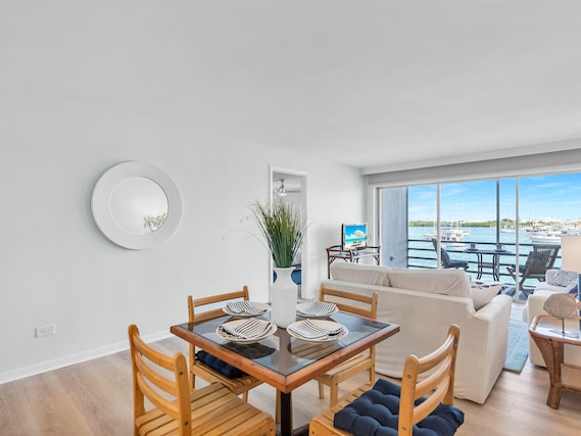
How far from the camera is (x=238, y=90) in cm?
275

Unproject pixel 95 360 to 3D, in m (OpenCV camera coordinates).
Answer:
(-1.78, 1.31, 2.94)

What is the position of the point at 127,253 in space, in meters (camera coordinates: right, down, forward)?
(-1.66, 0.36, 3.26)

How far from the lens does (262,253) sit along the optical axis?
4.66 metres

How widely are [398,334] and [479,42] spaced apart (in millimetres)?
2123

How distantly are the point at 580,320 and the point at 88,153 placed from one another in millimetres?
4175

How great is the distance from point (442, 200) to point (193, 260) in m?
4.71

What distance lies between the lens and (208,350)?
151 cm

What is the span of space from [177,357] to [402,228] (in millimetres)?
6316

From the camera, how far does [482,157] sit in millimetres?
5390

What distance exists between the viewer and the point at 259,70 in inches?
94.5

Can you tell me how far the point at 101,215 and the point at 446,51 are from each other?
10.2ft

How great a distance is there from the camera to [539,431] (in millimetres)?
2033

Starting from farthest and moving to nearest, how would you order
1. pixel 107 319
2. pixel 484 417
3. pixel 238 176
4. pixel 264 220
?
pixel 238 176 → pixel 107 319 → pixel 484 417 → pixel 264 220

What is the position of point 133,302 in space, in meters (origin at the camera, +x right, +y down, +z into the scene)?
(-1.61, 0.87, 3.30)

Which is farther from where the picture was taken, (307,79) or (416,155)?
(416,155)

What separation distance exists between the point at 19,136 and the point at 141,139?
1014mm

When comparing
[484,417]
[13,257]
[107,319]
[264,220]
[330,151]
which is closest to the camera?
[264,220]

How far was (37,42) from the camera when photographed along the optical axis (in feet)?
6.45

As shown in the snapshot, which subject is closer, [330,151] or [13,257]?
[13,257]

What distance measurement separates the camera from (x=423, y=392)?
42.4 inches

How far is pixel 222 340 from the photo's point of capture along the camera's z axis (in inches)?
62.0

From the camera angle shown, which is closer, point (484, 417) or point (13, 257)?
point (484, 417)
